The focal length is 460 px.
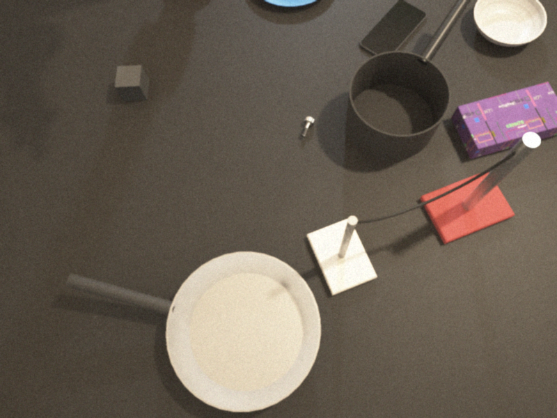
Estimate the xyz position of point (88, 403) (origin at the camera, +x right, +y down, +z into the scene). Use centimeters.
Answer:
(-30.1, 30.7, 72.2)

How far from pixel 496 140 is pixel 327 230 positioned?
1.096ft

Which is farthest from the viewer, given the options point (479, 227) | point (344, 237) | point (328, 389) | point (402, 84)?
point (402, 84)

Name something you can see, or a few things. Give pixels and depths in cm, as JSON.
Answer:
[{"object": "pot", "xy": [400, 97], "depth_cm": 87.5}, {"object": "box", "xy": [506, 119], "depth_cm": 80.8}, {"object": "pan", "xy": [234, 329], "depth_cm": 74.5}, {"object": "cube", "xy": [131, 83], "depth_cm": 86.6}]

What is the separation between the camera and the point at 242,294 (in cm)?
76.4

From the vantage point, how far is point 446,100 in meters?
0.779

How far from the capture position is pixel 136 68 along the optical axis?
2.878 feet

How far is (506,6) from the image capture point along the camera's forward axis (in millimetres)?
928

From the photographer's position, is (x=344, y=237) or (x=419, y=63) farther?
(x=419, y=63)

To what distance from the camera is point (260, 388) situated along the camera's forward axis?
71.3 cm

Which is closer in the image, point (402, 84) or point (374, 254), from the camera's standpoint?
point (374, 254)

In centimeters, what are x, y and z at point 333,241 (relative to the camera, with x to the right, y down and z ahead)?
(9.4, 5.5, 77.5)

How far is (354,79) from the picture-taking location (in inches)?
31.56

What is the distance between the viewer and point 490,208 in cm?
78.0

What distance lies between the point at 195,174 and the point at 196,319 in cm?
26.4

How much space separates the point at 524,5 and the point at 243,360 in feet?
2.858

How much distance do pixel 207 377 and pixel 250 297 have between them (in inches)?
5.56

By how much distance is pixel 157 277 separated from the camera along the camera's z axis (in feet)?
2.575
